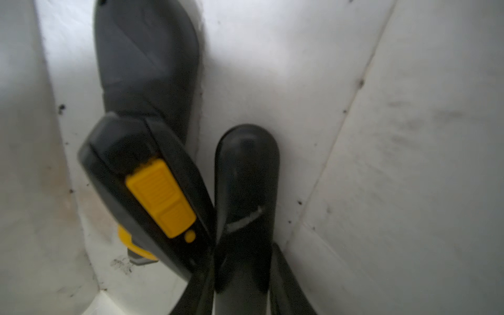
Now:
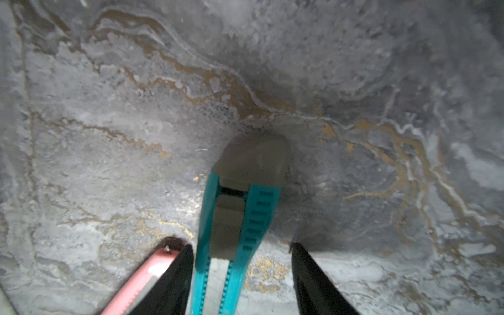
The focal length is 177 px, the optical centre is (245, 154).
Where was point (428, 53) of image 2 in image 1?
out of view
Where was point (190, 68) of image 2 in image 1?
out of view
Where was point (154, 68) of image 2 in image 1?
out of view
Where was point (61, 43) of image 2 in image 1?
out of view
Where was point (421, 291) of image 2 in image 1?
out of view
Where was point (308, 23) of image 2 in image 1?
out of view
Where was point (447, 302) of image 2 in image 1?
out of view
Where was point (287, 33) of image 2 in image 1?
out of view
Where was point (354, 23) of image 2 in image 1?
out of view
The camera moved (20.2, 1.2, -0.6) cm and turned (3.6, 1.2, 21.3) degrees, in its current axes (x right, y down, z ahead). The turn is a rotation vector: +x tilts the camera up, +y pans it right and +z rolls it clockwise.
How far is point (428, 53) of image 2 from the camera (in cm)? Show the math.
Same point in image 1: out of view, so can't triangulate
Estimated depth ≈ 6.9 cm
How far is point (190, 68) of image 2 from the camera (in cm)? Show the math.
Same point in image 1: out of view, so can't triangulate
Estimated depth ≈ 7.8 cm
